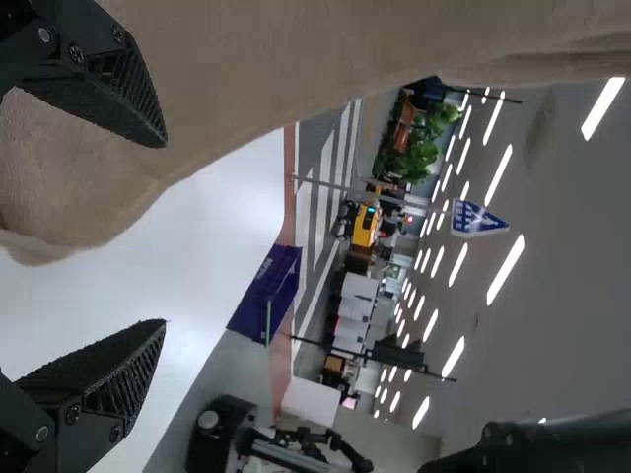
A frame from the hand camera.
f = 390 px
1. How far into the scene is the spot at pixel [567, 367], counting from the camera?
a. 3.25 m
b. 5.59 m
a
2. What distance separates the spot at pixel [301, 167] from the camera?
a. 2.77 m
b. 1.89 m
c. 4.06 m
c
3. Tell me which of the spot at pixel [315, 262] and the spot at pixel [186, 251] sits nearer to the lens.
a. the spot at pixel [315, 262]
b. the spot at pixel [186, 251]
b
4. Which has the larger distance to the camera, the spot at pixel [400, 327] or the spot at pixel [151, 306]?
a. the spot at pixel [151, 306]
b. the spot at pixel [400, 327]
b
